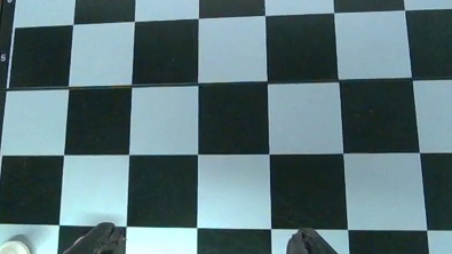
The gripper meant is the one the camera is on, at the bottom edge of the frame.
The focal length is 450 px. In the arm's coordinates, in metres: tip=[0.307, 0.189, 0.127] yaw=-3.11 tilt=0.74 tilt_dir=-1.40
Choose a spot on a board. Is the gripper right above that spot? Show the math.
Board: pixel (217, 97)
Spot straight below the gripper: (241, 225)
Error right in the image ≈ -0.009 m
Error up in the image ≈ 0.056 m
Image right, in the arm's axes = (cos(yaw), sin(yaw)) = (cos(-3.11), sin(-3.11)) = (-1.000, -0.032)
Image up, in the arm's axes = (-sin(yaw), cos(yaw)) = (0.032, -1.000)
Move = error right × image right + error up × image up = -0.009 × (-1.000, -0.032) + 0.056 × (0.032, -1.000) = (0.011, -0.056) m
New position = tip + move = (0.307, 0.189) + (0.011, -0.056) = (0.318, 0.133) m
Length of the move = √(0.011² + (-0.056)²) = 0.057 m
Lined up (within 0.02 m)? 0.057 ≥ 0.02, so no
